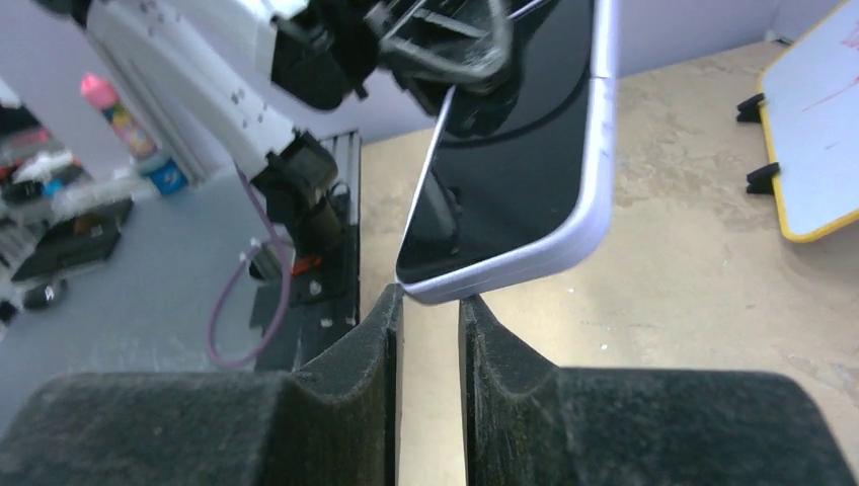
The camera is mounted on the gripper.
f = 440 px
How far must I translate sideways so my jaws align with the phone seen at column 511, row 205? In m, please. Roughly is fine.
right by 0.02 metres
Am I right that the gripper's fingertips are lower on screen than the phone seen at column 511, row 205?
yes
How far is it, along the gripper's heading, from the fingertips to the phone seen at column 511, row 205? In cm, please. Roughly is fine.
1 centimetre
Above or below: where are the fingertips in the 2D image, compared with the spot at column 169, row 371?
above
